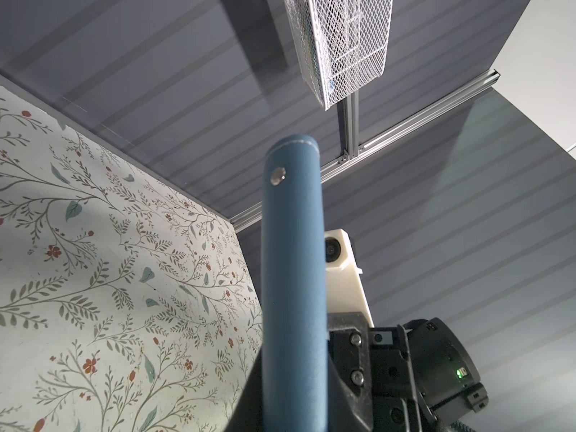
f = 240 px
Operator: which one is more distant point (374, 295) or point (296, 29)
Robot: point (374, 295)
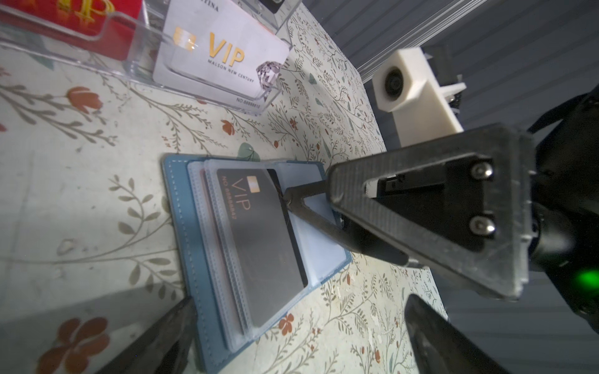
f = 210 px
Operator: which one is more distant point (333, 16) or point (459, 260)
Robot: point (333, 16)
